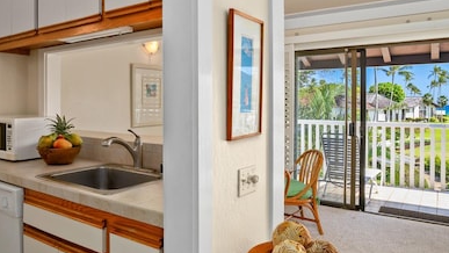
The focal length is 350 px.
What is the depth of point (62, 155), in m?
2.43
